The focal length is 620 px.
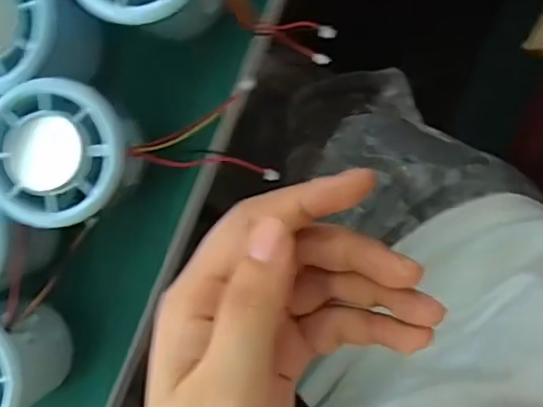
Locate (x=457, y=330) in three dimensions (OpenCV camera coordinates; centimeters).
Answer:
(10.7, 7.3, 36.6)

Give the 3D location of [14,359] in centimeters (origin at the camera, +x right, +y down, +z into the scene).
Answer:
(-10.6, 6.4, 25.1)

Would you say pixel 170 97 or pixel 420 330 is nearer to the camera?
pixel 420 330

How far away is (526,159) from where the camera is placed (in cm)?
82.6

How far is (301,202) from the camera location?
0.704 ft

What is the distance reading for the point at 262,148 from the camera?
18.02 inches

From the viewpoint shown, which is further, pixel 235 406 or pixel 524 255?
pixel 524 255

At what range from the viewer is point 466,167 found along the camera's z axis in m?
0.424

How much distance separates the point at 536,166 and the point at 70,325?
685mm

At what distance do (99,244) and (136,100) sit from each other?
72 millimetres

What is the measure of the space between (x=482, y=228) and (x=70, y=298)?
0.245 metres

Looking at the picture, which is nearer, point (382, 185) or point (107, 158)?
point (107, 158)

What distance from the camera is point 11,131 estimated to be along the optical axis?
233mm

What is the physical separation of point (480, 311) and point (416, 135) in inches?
6.03

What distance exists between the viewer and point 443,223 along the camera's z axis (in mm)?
393

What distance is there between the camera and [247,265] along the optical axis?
199 mm

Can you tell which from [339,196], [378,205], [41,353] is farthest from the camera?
[378,205]

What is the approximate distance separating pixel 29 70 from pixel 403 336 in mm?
175

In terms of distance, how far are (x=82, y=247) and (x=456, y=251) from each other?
22.1 centimetres

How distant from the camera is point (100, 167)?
0.236 m

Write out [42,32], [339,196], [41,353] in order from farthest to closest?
[41,353], [42,32], [339,196]

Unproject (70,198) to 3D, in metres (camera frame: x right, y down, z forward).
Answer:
(-0.079, -0.002, 0.239)

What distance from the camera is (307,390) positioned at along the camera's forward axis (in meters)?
0.408
